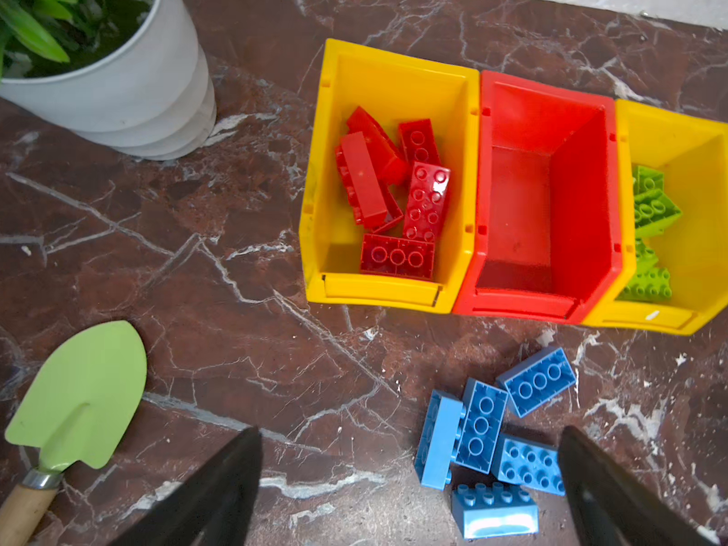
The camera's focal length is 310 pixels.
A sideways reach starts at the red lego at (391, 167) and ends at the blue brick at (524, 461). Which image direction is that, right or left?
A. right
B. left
A.
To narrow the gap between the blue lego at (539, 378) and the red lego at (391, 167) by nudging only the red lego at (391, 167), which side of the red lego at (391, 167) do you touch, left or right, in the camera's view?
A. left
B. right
A.
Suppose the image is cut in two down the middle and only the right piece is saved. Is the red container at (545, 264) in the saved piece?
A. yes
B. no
A.
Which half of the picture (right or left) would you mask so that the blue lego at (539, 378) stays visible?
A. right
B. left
B.
